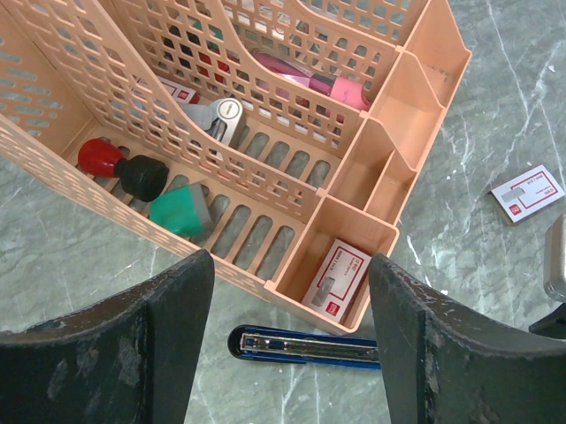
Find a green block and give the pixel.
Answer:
(179, 210)

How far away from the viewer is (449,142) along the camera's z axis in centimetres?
40.3

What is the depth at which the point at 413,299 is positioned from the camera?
0.093 metres

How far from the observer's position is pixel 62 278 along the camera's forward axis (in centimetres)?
36.0

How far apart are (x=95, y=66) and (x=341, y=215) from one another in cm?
21.7

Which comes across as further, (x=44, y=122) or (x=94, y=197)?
(x=44, y=122)

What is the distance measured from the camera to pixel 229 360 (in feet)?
1.088

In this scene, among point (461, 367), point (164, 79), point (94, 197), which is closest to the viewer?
point (461, 367)

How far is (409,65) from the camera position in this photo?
344mm

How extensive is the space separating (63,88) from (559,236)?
1.289ft

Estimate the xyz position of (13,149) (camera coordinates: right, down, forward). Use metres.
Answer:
(-0.190, -0.044, 0.279)

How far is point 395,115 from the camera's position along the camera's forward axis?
38.5 cm

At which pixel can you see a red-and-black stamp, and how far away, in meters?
(122, 168), 0.357 meters

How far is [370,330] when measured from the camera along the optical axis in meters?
0.337

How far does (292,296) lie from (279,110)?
6.98 inches

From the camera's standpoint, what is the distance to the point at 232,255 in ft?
1.178

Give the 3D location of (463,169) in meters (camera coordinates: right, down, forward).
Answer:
(0.191, -0.045, 0.391)

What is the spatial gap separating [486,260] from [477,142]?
0.431 ft

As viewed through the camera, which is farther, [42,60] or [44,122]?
[44,122]
